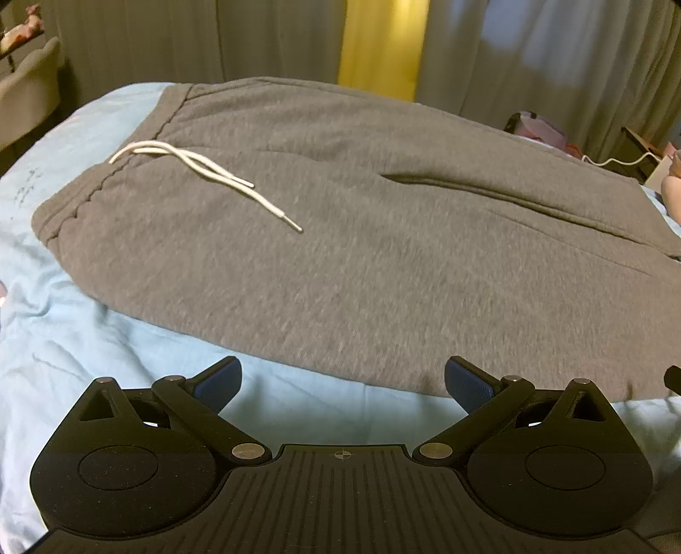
Could you figure out which of point [539, 215] and point [411, 248] is farther away?
point [539, 215]
Could you figure out which of point [146, 143] and point [599, 162] is farther away?
point [599, 162]
Could you figure out which of point [196, 539] and point [269, 185] is farther away?
point [269, 185]
Along the viewing direction, how far away is point [228, 169]? Give it in inches. Number only.
11.8
Next, the distance between point [411, 248] and point [228, 169]. Give it in inches. Number only.
7.9
Tell me how far it is between point [599, 162] and point [196, 539]. Give it in inches. Number only.
69.5
